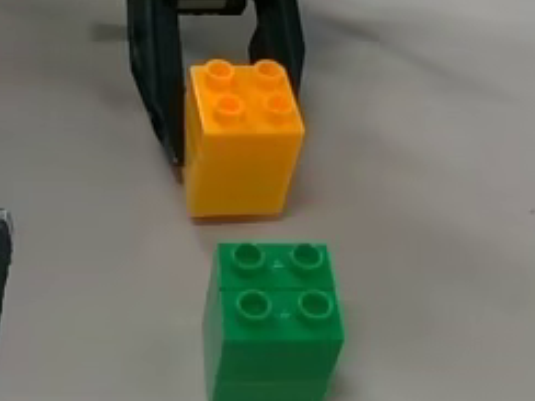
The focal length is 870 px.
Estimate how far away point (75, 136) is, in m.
0.303
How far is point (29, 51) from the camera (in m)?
0.334
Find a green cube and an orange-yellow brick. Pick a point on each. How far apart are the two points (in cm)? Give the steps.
Green cube: pixel (275, 338), depth ≈ 21.5 cm
Orange-yellow brick: pixel (246, 130), depth ≈ 25.8 cm
Offset across the image ≈ 5.3 cm
Depth offset = 25.8 − 21.5 = 4.3 cm
Straight-line distance = √(offset across the image² + depth offset²) = √(5.3² + 4.3²) = 6.8 cm
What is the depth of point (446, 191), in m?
0.304
